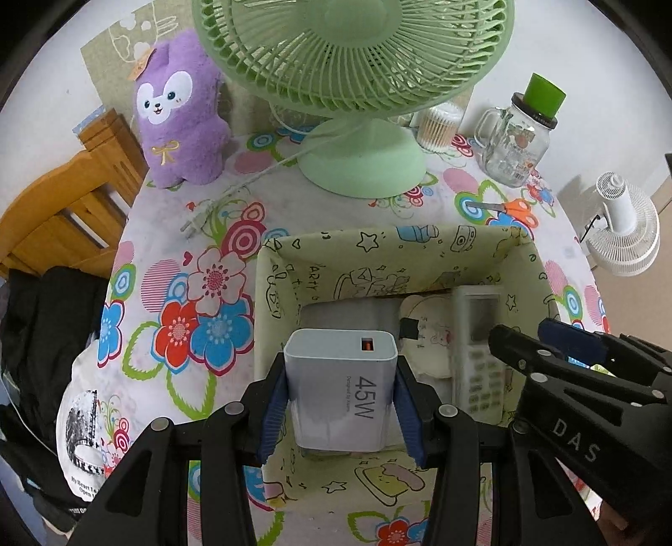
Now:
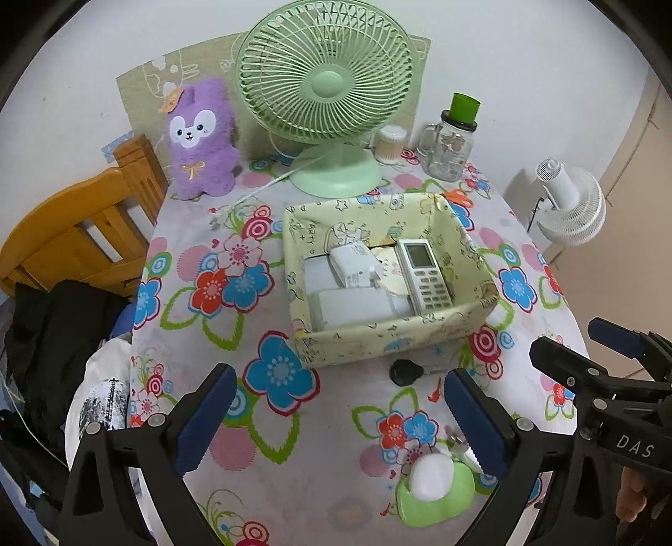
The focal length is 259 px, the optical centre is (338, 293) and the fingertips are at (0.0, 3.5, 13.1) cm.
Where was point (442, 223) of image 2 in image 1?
[519, 275]
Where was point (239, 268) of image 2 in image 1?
[213, 302]
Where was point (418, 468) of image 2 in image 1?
out of view
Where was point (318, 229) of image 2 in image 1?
[324, 274]
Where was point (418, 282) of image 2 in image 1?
[470, 370]
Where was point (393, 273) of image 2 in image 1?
[432, 341]
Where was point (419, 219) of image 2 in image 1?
[488, 264]
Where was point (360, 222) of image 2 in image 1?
[396, 267]
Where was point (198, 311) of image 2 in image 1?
[162, 359]
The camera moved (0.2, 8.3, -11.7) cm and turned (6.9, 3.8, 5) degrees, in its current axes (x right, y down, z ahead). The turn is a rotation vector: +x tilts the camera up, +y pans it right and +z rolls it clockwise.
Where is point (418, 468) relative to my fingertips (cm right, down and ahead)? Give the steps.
Same point in image 1: out of view, so can't triangulate
Depth by eye ~ 20.3 cm
Right of the camera ~ 7.9 cm
Down from the camera ~ 17.2 cm
Offset = (right, down, depth) - fingertips = (7.9, 17.2, 20.3) - (0.0, 3.5, 13.1) = (7.9, 13.7, 7.2) cm
If I closed now, would that point be between the fingertips? no
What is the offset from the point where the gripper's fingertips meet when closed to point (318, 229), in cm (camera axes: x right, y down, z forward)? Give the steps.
Same point in image 1: (324, 274)
Lens distortion: small
Corrected for the turn = (324, 274) rotated by (-6.9, -3.8, -5) degrees = (306, 307)
Disparity in y = 307 - 229 = 78 px
Pixels from centre = 307 - 293 = 14 px
Depth = (focal length * move down - pixels from centre * move ahead) / disparity = (259 * 8.3 - 14 * (-11.7)) / 78 = (2149.7 - (-163.8)) / 78 = 2313.5 / 78 = 29.7 cm
Right of the camera = (x - centre x) * depth / focal length = (318 - 338) * 29.7 / 259 = -2.3 cm
Down from the camera = (y - centre y) * depth / focal length = (229 - 293) * 29.7 / 259 = -7.3 cm
Offset = (right, down, depth) - fingertips = (-2.3, -7.3, 29.7) - (0.0, 3.5, 13.1) = (-2.3, -10.8, 16.6) cm
If I closed now, would that point be between the fingertips? no
